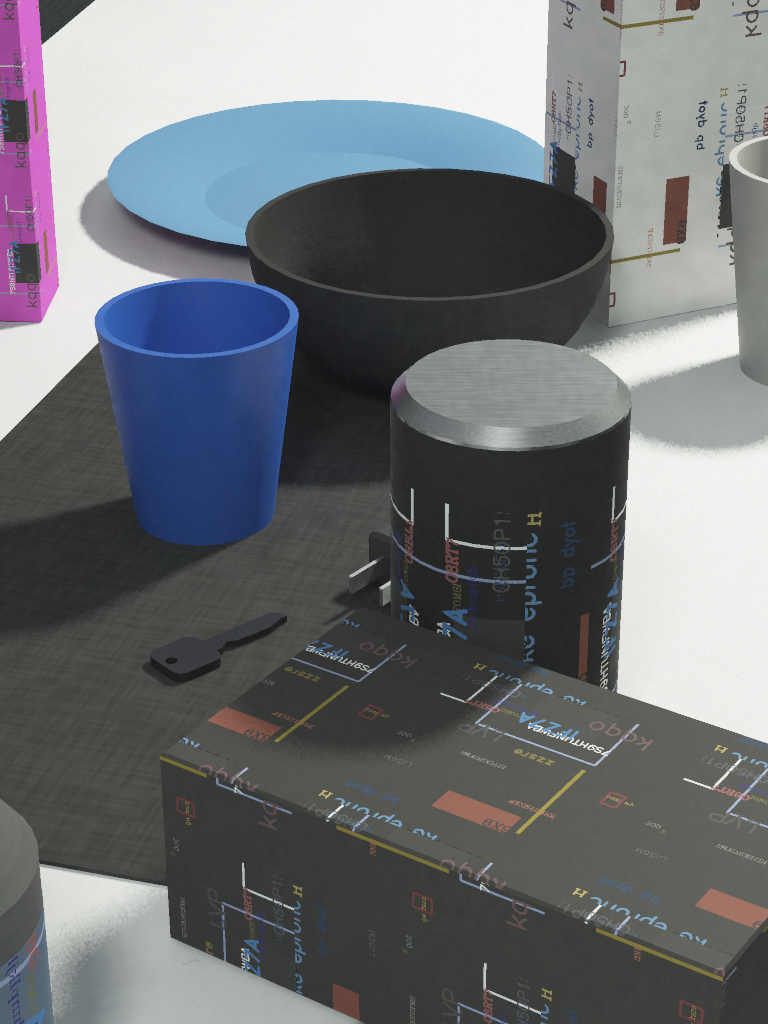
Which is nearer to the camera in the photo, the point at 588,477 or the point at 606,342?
the point at 588,477

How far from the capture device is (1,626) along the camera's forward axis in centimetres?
76.5

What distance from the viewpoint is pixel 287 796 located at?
57.5cm

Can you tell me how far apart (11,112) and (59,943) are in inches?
17.09

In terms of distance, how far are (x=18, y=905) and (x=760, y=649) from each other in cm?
32.9

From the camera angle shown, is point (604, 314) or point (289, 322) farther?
point (604, 314)

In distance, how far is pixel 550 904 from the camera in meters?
0.54

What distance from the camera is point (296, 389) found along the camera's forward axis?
928mm

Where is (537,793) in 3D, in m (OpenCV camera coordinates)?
(0.038, 0.069, 0.576)

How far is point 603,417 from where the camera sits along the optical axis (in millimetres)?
624

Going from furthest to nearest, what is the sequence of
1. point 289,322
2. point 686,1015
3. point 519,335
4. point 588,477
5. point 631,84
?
point 631,84 > point 519,335 > point 289,322 > point 588,477 > point 686,1015

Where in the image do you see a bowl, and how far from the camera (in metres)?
(427,257), 0.984 metres

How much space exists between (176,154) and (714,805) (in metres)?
0.65

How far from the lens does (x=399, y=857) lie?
55.8 cm

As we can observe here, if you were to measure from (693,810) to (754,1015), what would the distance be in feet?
0.17

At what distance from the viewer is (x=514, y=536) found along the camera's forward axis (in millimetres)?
625

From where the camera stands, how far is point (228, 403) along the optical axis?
0.78 m

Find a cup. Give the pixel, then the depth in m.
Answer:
[200,403], 0.780 m

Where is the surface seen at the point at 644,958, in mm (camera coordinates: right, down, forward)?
(58, 100, 525)
